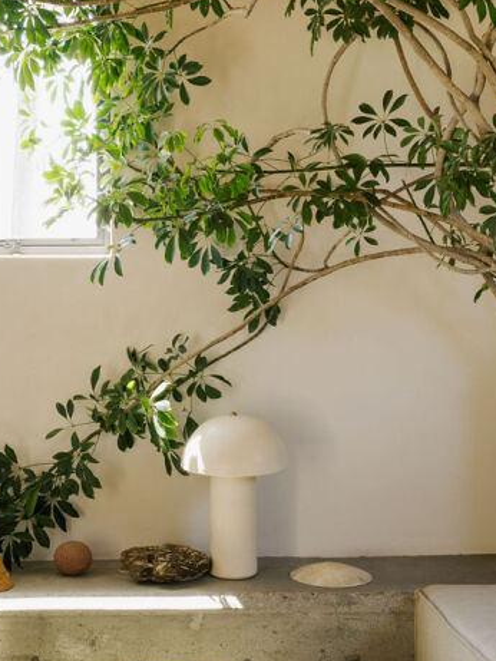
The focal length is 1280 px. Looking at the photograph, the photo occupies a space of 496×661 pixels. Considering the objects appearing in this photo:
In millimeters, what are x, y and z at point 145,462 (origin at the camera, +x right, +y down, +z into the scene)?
(-319, 408, 4009)

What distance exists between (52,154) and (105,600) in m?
1.35

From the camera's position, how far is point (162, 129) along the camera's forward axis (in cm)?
392

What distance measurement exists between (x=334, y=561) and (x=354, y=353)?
63 cm

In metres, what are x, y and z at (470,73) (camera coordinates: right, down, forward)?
(0.70, -0.80, 4.02)

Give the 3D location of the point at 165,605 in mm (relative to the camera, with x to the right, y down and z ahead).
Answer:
(-225, 741, 3528)

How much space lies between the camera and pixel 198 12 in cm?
385

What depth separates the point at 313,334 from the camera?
159 inches

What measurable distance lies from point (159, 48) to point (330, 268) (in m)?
0.85

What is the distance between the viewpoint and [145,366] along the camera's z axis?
3845 millimetres

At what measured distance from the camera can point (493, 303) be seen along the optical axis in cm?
407

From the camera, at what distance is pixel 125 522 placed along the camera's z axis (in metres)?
4.02

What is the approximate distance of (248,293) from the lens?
12.2 feet

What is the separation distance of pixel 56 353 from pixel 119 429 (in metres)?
0.41

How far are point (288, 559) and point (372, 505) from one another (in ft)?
1.04

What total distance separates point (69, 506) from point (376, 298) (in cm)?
114

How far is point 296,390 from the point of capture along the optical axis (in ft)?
13.3

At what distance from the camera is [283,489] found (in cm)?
405
